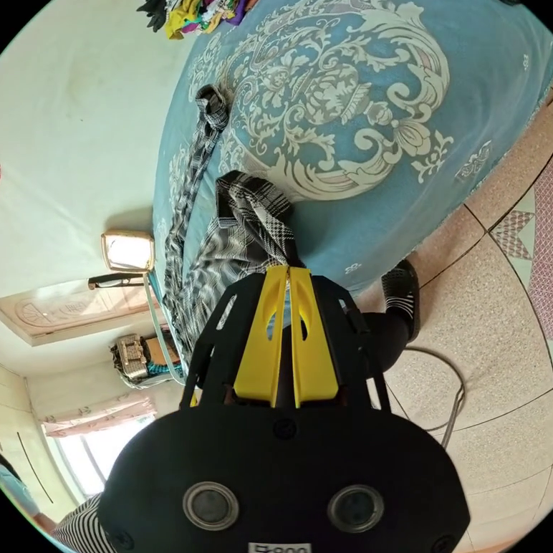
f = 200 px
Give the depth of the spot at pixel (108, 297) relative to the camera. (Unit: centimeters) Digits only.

164.8

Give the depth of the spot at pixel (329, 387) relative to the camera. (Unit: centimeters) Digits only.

6.0

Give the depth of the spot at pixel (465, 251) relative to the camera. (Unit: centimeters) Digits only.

44.7

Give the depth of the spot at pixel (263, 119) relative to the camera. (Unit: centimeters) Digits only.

22.9

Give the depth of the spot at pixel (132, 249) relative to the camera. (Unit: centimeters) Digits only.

118.3

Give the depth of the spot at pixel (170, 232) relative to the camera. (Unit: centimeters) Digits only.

69.9

